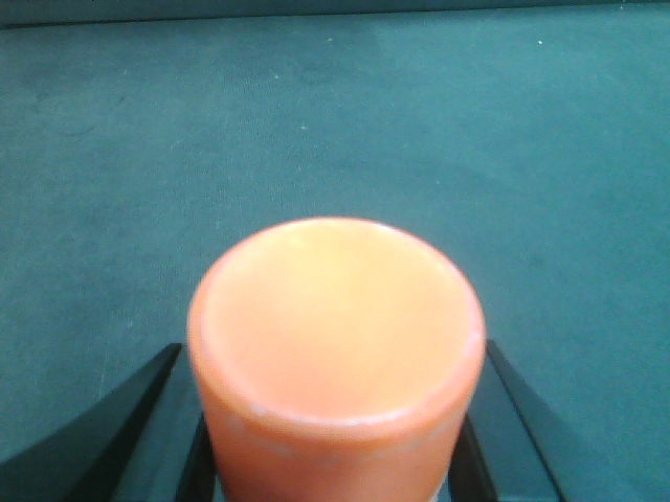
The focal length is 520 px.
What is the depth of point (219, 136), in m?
0.628
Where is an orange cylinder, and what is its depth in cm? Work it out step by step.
Location: (336, 328)
Endpoints: (192, 359), (482, 359)
Apparent size = 482 - 192 = 290 px
Actual size: about 4.4 cm
Depth = focal length * actual size / apparent size = 520 * 4.4 / 290 = 7.9 cm
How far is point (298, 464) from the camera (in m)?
0.073
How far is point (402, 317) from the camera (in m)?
0.084
